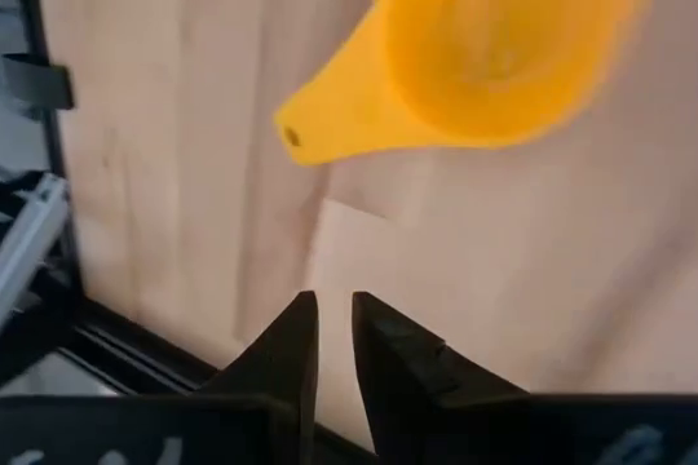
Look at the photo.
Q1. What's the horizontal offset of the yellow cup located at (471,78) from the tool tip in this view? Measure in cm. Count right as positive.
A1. +4.9

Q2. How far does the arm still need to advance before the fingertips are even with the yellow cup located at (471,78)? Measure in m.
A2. 0.059

